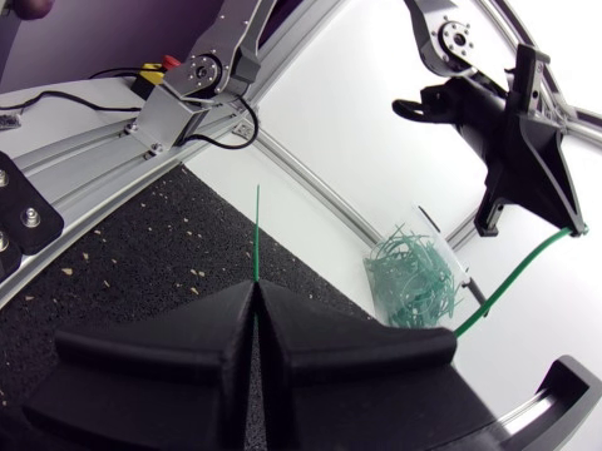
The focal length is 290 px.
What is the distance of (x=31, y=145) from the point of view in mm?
177

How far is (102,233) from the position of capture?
0.607 feet

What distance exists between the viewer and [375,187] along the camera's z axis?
764mm

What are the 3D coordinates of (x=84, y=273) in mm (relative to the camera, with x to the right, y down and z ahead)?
(-146, 36, 152)

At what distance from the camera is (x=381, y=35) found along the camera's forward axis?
57.9 cm

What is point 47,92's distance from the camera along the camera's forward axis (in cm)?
22.2

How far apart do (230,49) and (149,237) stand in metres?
0.201

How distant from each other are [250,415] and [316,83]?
682mm

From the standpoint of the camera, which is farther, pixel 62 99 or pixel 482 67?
pixel 62 99

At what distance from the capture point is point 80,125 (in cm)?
25.4

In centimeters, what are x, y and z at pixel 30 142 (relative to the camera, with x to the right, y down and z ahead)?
(-26.4, -8.1, 17.7)

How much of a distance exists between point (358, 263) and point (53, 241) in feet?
1.880

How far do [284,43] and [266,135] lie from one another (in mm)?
236

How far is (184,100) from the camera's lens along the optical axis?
0.271 metres

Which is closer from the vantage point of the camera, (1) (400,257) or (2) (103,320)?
(2) (103,320)

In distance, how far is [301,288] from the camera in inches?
13.93

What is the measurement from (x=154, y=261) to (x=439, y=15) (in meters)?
0.344

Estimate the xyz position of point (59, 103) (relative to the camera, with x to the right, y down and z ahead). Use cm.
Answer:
(-30.3, -15.7, 24.1)

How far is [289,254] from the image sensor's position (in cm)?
38.8

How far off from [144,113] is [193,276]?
7.57 inches

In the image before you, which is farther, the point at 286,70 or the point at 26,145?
the point at 286,70

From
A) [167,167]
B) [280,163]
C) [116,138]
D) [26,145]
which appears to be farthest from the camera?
[280,163]

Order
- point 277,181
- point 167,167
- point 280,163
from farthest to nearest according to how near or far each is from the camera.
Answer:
point 280,163
point 277,181
point 167,167
